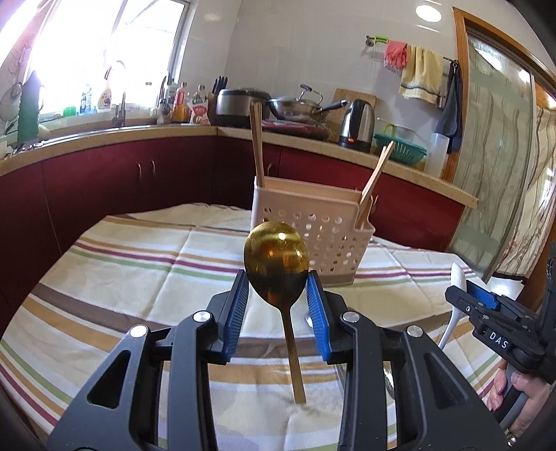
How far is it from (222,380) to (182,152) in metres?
0.848

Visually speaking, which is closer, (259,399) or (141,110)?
(259,399)

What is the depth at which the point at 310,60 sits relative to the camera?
1.098 meters

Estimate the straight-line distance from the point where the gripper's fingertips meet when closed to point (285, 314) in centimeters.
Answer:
2.3

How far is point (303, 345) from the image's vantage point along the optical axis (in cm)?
22.4

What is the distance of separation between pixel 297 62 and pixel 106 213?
55.35 inches

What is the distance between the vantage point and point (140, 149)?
2.003 ft

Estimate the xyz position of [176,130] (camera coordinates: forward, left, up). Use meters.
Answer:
(0.715, 0.398, 0.369)

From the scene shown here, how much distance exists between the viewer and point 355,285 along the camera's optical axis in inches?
13.38

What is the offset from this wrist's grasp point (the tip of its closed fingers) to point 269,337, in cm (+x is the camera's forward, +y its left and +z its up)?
(9.8, 1.0, -10.0)

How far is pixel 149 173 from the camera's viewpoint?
68.3cm

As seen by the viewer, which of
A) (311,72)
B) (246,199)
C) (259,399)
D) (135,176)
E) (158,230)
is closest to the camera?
(259,399)

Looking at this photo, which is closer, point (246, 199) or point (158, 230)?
point (158, 230)

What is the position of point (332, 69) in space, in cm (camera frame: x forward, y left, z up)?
(106.0, -34.5, 97.2)

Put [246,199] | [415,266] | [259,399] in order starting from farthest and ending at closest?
[246,199]
[415,266]
[259,399]

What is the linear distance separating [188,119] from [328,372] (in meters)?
1.316

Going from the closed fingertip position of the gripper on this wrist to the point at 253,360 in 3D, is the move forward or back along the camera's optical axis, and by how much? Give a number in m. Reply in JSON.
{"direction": "forward", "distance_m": 0.066}

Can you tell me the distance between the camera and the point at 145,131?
590 millimetres

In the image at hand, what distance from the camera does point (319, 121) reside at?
3.331ft

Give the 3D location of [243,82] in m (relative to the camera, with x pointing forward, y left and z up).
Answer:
(1.374, 0.266, 1.093)

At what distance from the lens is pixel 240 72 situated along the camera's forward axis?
4.439ft

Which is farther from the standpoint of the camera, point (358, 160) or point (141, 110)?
point (141, 110)

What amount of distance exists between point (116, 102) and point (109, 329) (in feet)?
4.162

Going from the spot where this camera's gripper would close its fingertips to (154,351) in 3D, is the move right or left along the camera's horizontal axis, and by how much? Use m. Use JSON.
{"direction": "left", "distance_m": 0.045}

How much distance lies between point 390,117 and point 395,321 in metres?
1.168

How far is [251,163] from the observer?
2.943ft

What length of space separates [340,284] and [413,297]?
0.152 metres
